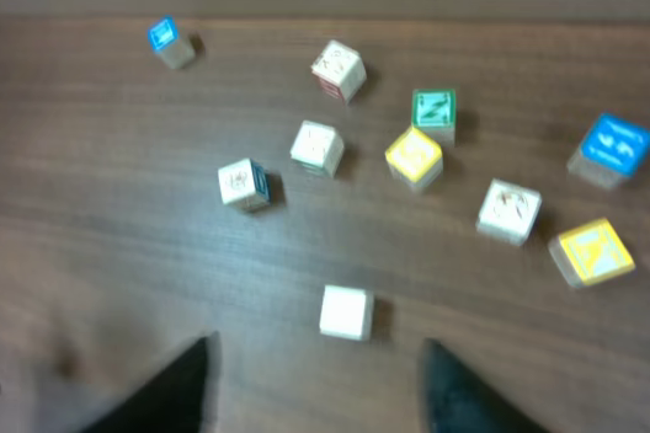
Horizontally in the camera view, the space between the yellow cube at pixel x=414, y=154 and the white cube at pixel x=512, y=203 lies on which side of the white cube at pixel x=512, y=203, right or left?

left

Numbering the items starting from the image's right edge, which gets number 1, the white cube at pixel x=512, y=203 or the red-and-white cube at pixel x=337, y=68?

the white cube

